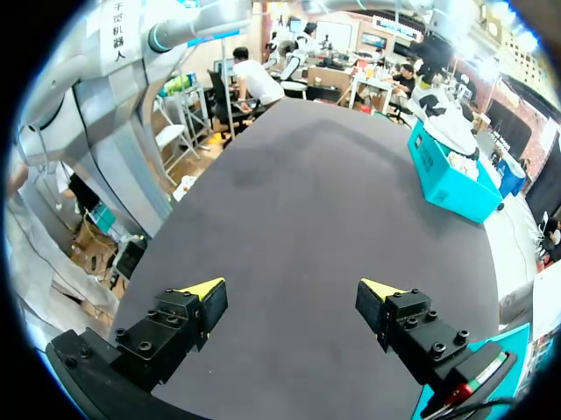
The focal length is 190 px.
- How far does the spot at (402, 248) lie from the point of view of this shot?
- 35.4cm.
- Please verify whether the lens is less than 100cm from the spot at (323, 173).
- Yes.
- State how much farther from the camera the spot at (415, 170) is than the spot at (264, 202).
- 12.2cm.
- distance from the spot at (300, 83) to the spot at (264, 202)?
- 307.0cm.
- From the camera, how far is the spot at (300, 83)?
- 254.6cm.
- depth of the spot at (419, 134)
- 53.0cm.
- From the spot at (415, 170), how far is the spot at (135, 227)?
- 114.0cm.
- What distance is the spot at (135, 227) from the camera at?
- 58.9cm.
